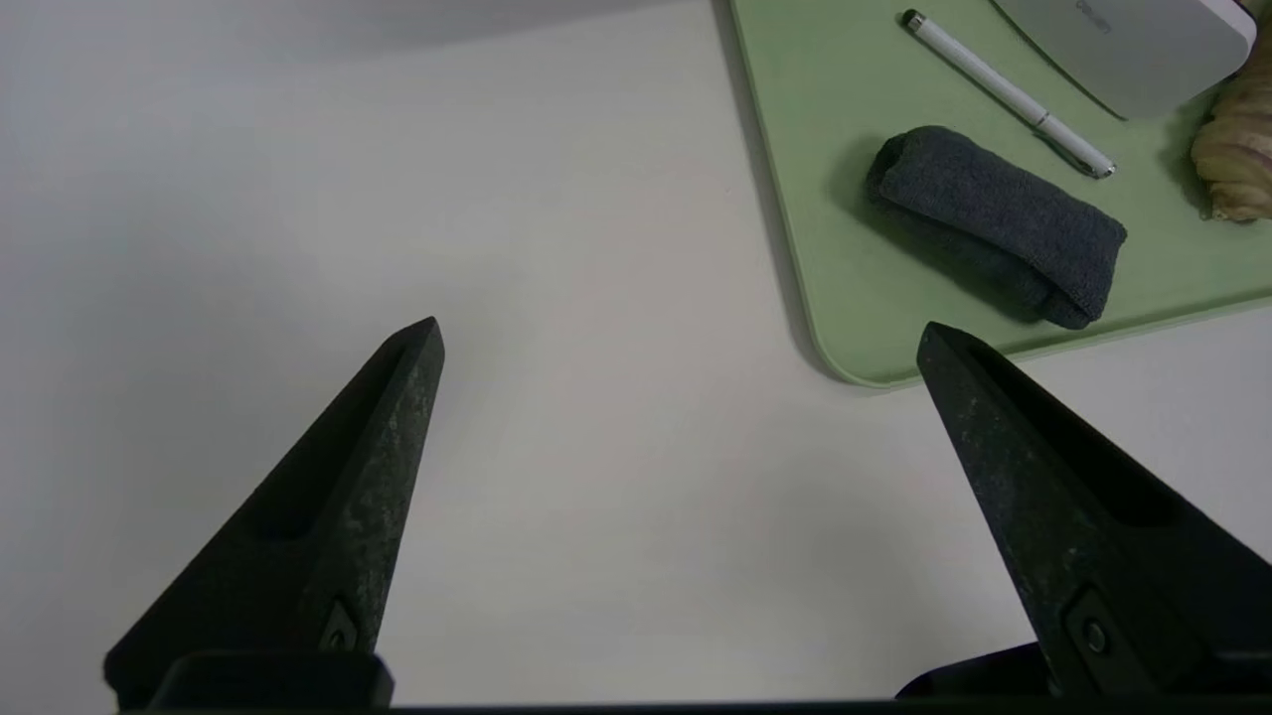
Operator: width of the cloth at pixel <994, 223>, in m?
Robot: 0.051 metres.
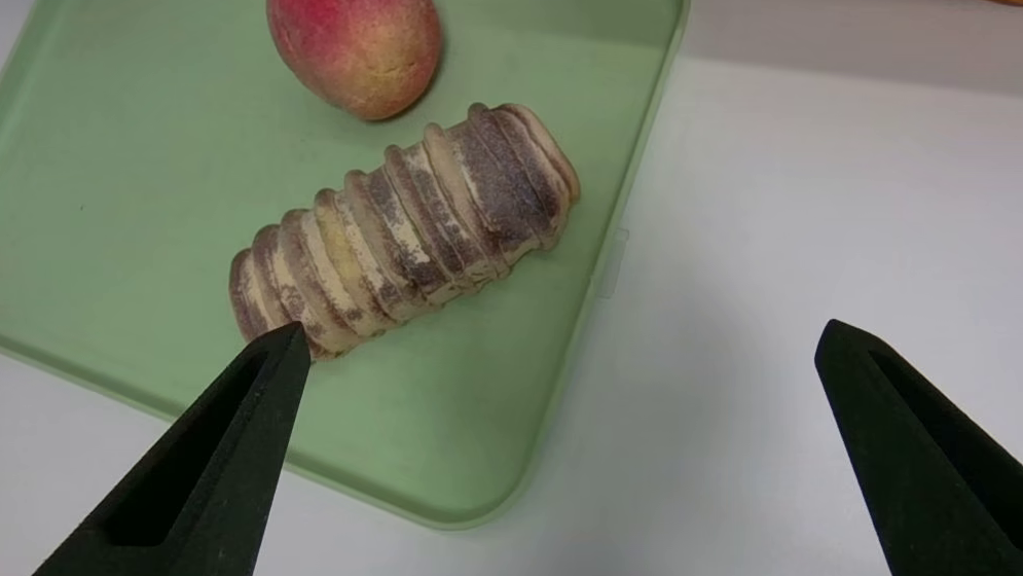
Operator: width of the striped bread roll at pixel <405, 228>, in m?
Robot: 0.062 metres.
